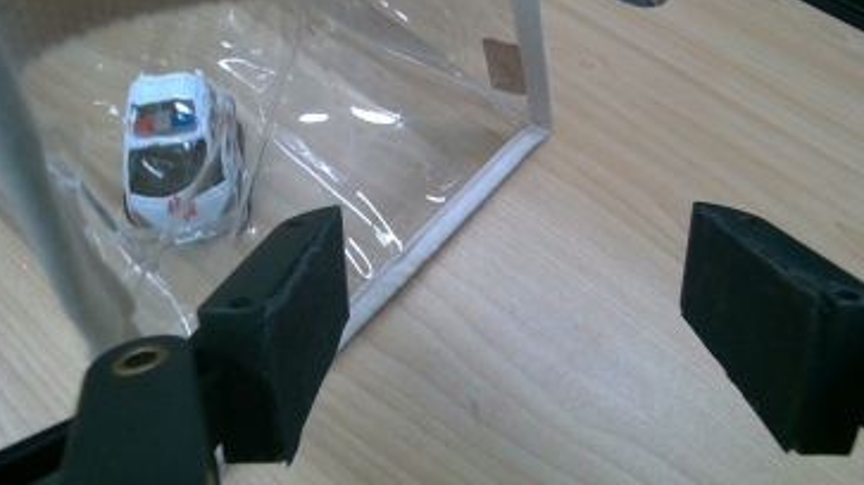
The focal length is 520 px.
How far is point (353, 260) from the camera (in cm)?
21.5
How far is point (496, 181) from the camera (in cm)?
23.8
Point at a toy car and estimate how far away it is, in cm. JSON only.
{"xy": [184, 162], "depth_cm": 18.7}
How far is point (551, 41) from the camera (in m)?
0.31
